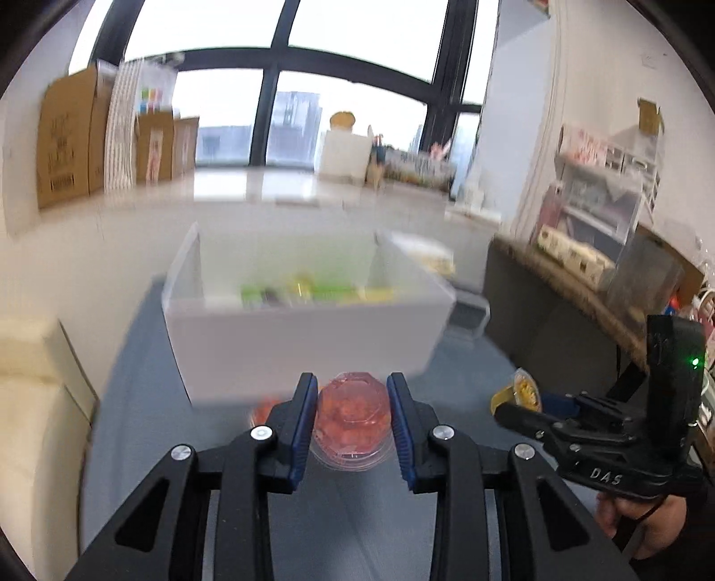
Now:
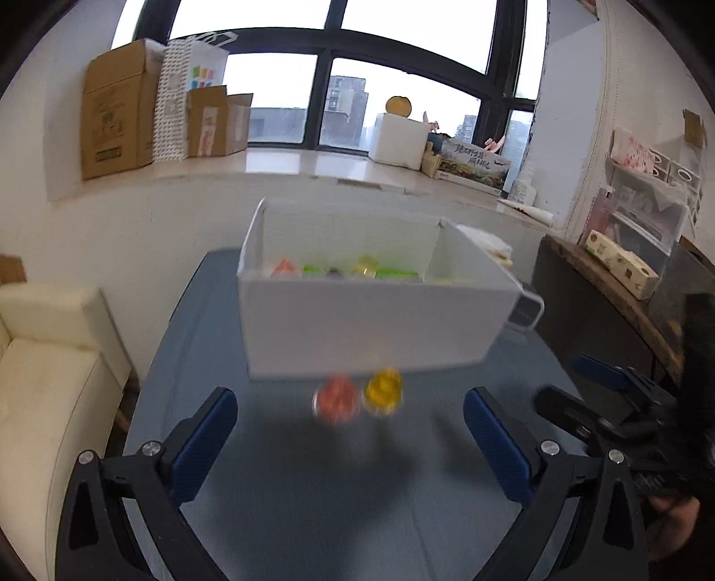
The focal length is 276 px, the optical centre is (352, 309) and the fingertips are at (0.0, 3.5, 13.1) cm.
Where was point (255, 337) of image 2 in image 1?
[188, 367]
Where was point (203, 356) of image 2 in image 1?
[149, 386]
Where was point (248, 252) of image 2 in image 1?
[180, 282]
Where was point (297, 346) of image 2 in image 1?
[228, 373]
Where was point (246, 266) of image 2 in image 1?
[177, 298]
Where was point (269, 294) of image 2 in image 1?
[196, 326]
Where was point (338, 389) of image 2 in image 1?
[269, 410]
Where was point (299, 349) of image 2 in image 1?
[230, 375]
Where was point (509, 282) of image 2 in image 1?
[440, 291]
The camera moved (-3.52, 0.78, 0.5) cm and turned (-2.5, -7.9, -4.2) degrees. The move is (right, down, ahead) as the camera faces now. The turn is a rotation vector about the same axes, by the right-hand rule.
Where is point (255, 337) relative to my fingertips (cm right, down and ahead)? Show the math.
In image 1: (188, 367)
Lens distortion: too large to triangulate
Depth ≈ 22.8 cm
Right of the camera ≈ -8.4 cm
Down from the camera ≈ 2.4 cm
From the fingertips = (right, down, depth) - fingertips = (-8.4, 2.4, 22.8) - (0.0, 3.5, 13.1) = (-8.4, -1.1, 9.7) cm
Between the fingers? no
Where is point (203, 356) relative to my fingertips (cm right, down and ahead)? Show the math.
In image 1: (149, 386)
Lens distortion: too large to triangulate
Depth ≈ 26.6 cm
Right of the camera ≈ -16.2 cm
Down from the camera ≈ 5.2 cm
From the fingertips = (right, down, depth) - fingertips = (-16.2, 5.2, 26.6) - (0.0, 3.5, 13.1) = (-16.2, 1.7, 13.5) cm
Between the fingers? no
